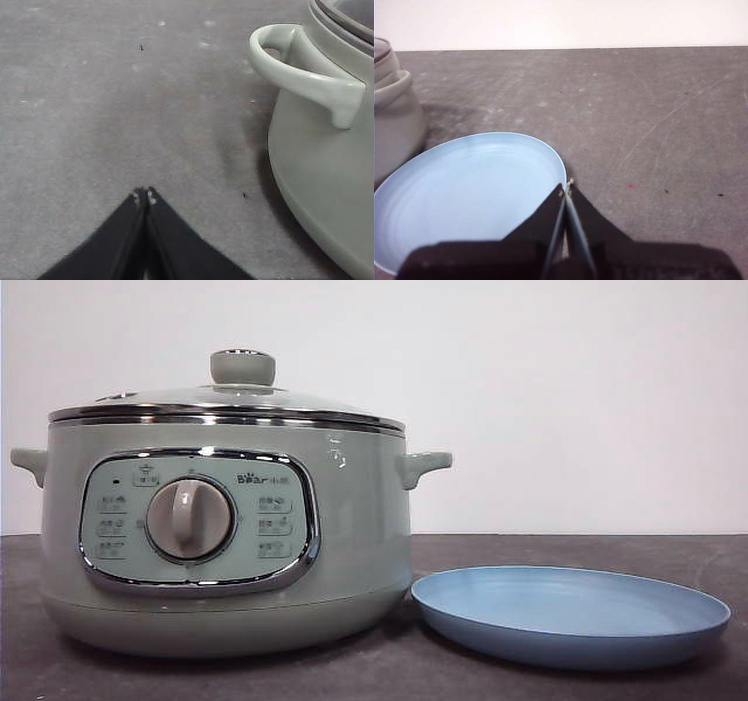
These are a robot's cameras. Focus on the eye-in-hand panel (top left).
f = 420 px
> What's the approach distance from the fingertips to the steamer at (360, 172)? Measure in millimetres.
About 67 millimeters
> The steamer at (360, 172) sideways from the fingers: how far? Measure in millimetres.
Right 104 millimeters
